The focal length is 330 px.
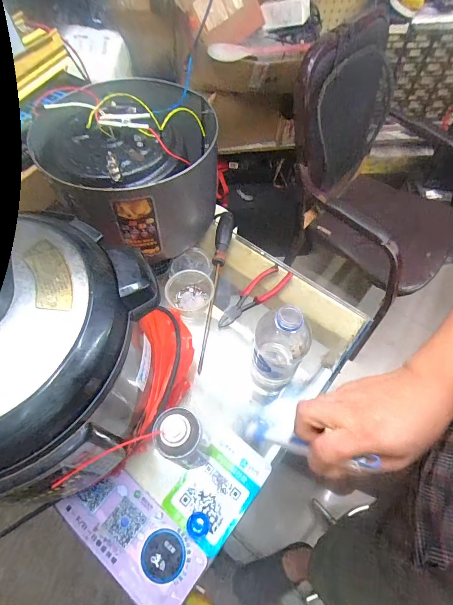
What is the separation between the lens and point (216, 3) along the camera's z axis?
1.061 metres

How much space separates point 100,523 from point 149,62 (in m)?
1.417

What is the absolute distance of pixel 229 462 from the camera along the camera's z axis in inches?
17.77

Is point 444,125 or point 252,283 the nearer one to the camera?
point 252,283

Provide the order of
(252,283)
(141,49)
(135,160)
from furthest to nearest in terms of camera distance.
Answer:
(141,49)
(252,283)
(135,160)

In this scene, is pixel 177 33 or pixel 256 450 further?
pixel 177 33

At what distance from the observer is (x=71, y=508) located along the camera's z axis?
0.426 metres

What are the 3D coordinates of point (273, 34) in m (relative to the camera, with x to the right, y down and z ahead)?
(0.162, -0.919, 1.140)

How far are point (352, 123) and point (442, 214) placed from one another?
652 mm

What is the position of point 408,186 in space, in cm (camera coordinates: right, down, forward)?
(84.6, -53.9, 154.4)

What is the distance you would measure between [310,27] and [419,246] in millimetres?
1164

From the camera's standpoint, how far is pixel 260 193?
1567mm

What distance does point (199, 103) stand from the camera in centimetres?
57.7

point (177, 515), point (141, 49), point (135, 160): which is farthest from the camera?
point (141, 49)

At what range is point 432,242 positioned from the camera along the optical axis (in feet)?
5.776

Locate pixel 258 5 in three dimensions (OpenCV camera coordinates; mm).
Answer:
(105, -980, 1100)

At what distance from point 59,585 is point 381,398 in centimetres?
148.1

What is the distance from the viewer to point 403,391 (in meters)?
0.330

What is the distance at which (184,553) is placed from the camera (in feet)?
1.320

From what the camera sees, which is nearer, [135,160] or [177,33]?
[135,160]

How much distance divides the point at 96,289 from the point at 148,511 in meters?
0.304

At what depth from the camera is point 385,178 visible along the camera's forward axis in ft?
5.080

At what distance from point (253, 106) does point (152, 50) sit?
40.0 cm
